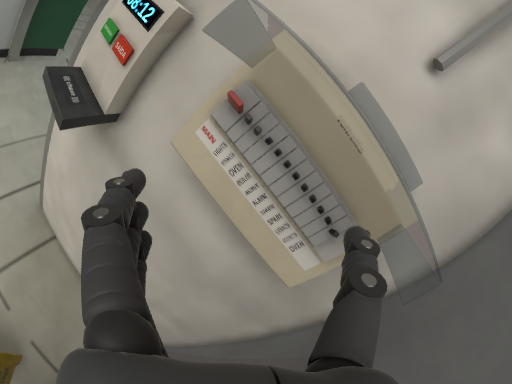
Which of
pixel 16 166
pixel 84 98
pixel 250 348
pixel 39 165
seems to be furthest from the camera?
pixel 39 165

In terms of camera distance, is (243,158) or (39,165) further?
(39,165)

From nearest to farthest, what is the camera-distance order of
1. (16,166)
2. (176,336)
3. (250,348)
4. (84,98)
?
(84,98)
(250,348)
(176,336)
(16,166)

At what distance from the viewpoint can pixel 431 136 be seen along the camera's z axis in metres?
0.258

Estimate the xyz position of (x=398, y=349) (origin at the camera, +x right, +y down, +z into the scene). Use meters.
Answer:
(0.247, 0.274, 0.239)

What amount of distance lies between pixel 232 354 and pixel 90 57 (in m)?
0.912

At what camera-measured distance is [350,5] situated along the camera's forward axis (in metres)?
0.227

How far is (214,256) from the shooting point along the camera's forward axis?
1.527 ft

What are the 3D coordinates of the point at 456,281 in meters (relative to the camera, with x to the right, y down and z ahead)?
(0.379, 0.169, 0.249)

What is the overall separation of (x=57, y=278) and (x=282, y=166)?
4.430ft

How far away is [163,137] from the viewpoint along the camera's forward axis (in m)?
0.405

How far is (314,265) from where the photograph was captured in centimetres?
30.8

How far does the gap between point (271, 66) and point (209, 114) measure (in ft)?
0.353

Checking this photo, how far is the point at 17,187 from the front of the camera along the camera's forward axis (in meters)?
0.729

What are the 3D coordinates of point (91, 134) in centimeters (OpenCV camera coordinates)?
(-48.1, -16.8, 47.8)

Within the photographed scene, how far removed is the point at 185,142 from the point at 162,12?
0.260 meters

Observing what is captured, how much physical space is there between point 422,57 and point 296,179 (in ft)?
0.986

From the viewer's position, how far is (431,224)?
299mm

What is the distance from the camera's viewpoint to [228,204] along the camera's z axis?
0.318m

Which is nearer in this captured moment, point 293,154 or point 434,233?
point 293,154

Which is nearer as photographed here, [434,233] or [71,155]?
[434,233]

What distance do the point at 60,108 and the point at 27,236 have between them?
3.607 ft

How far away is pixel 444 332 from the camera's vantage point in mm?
195
